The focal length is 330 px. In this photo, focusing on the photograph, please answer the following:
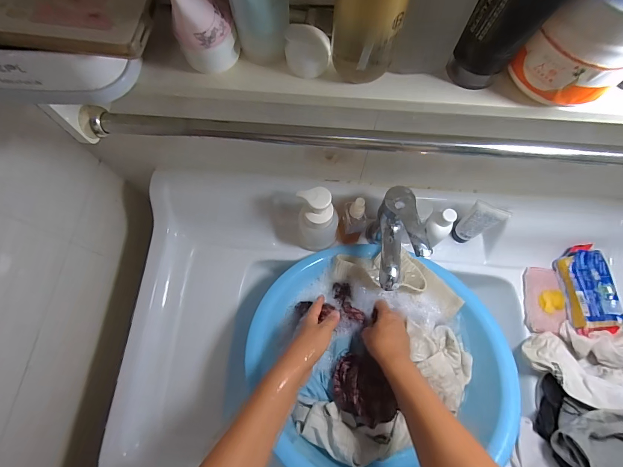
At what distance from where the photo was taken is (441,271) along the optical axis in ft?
1.851

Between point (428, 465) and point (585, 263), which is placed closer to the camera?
point (428, 465)

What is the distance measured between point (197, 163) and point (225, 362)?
1.160ft

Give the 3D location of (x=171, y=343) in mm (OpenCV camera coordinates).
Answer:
(-233, 184, 546)

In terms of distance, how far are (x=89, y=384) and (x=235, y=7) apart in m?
0.661

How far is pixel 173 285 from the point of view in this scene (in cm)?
57.1

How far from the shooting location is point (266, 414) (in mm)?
361

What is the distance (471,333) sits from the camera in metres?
0.527

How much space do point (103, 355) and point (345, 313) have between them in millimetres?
461

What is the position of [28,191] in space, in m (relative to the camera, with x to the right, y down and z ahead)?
(-0.369, -0.055, 0.427)

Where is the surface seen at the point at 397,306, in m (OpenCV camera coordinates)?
(0.146, 0.124, 0.557)

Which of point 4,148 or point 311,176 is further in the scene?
point 311,176

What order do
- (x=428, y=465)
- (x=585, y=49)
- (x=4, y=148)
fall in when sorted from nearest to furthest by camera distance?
(x=585, y=49) < (x=428, y=465) < (x=4, y=148)

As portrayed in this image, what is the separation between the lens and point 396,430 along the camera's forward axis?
48.0cm

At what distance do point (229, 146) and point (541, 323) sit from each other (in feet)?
2.061

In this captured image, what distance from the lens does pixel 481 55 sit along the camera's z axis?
0.705 feet

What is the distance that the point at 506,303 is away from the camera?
58.9 centimetres

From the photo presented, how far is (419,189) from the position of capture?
554mm

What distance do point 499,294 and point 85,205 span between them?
0.735m

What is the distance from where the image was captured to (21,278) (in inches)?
16.86

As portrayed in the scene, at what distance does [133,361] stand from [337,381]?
326mm

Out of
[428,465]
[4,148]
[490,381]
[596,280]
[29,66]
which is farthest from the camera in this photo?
[596,280]

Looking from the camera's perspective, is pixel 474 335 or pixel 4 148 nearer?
pixel 4 148
